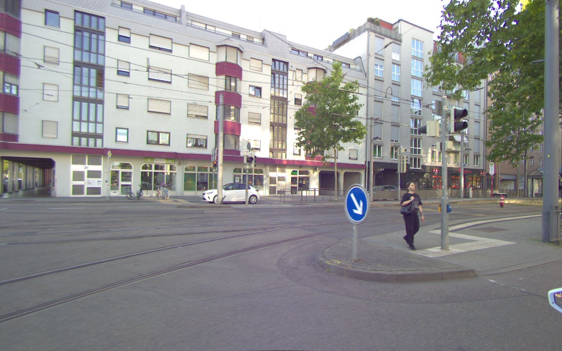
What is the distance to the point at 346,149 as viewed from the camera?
1440 inches

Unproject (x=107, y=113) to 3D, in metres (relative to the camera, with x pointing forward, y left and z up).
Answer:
(24.19, 14.74, 5.22)

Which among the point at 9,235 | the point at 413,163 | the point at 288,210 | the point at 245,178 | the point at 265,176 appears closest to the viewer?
the point at 9,235

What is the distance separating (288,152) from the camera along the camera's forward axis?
32.5m

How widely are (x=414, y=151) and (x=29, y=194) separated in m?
44.3

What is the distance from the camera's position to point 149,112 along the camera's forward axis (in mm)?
25687

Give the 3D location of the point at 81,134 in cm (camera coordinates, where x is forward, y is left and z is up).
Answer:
(2436, 1703, 349)

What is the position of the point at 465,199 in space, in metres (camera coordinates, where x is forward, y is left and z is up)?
(24.26, -15.34, -1.74)

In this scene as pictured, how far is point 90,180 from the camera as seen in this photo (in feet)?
77.5

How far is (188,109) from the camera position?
27.4 metres

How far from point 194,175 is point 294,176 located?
1326 cm

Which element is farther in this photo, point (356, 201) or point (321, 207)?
point (321, 207)

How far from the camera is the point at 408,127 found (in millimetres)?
42108

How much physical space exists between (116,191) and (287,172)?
1671 cm

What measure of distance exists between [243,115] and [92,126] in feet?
43.9

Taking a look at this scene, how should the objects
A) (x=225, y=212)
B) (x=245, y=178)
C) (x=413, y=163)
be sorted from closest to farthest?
1. (x=225, y=212)
2. (x=245, y=178)
3. (x=413, y=163)

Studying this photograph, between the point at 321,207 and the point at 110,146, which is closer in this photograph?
the point at 321,207

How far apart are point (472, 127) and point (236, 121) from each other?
143 feet

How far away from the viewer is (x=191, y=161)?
27540 millimetres

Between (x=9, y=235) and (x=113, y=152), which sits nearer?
(x=9, y=235)

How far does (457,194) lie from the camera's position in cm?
2825

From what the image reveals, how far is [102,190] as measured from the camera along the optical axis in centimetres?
2405

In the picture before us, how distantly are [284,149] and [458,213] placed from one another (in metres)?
20.4
